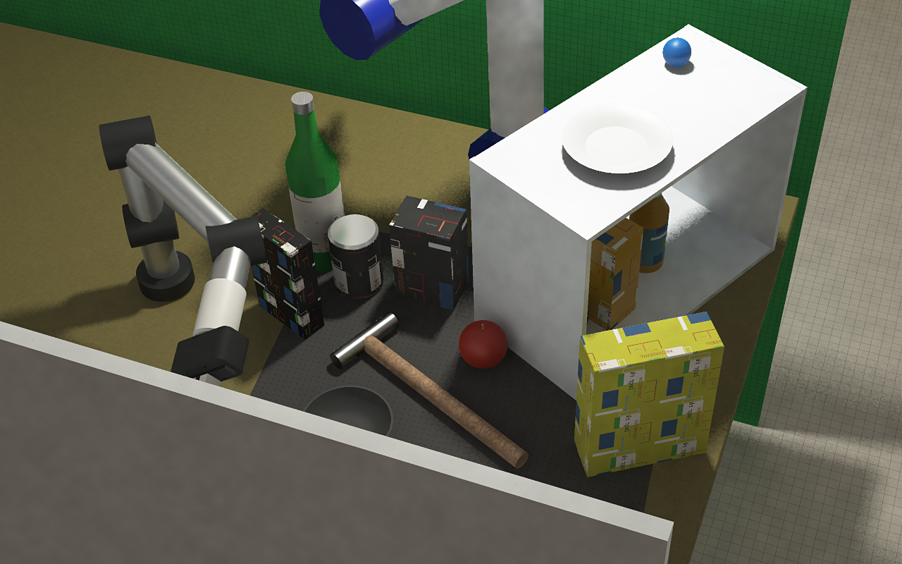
The box at (430, 252) is how far from the camera? The box at (430, 252) sits about 183 centimeters away.
What's the range from the camera to the hammer at (425, 386)? Around 177 centimeters.
Tell me how far into the scene the can at (356, 256) sits, measured from the camera. 186 centimeters or so.
Could you check if point (812, 138) is closer to the camera than 100 centimeters? No.
I'd like to know the distance between the hammer at (425, 386) and the box at (430, 252). Roughly 20 centimeters.
What's the spatial distance between the can at (356, 256) and point (409, 398)? Straight line: 23 centimeters.
What's the depth to point (72, 227)? Depth: 206 centimeters.
Tell me the distance between the camera and point (20, 162). That's 218 centimeters.
